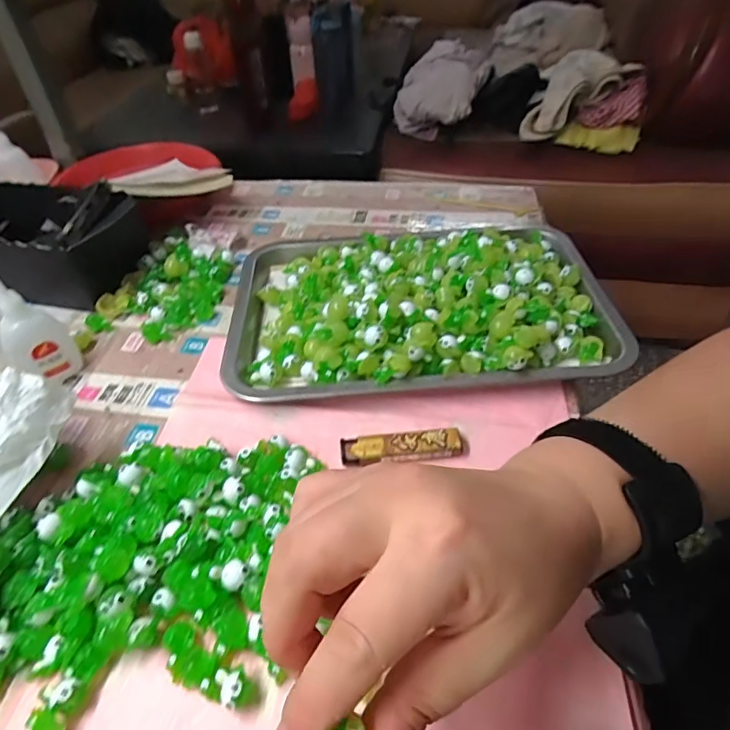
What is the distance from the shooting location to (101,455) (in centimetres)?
35.1

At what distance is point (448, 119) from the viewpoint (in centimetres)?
100.0

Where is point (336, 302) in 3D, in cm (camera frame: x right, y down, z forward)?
(-2.2, -4.8, 38.8)

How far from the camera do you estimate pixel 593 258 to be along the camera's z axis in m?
1.110

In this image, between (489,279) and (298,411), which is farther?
(489,279)

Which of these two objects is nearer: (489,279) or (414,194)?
(489,279)

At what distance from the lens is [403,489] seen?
0.569 feet

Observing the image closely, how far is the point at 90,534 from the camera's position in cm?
28.3

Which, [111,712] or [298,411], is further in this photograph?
[298,411]

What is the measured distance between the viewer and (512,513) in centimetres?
17.6

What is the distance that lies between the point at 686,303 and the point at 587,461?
115.3cm

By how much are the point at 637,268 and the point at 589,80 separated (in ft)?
1.368

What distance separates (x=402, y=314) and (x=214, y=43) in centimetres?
111.4

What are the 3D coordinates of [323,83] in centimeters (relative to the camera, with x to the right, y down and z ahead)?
(-8.9, -60.6, 108.2)

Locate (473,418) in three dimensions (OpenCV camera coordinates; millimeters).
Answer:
(77, 38, 357)

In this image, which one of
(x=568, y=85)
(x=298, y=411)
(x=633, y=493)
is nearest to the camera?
(x=633, y=493)

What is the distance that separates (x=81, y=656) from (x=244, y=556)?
8.8 centimetres

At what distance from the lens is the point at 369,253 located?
1.567 feet

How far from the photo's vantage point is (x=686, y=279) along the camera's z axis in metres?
1.126

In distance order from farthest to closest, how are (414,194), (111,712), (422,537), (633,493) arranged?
(414,194)
(111,712)
(633,493)
(422,537)

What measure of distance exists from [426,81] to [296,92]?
359 mm

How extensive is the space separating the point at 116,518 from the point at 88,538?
0.017 meters

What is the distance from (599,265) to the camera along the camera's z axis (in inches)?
44.19
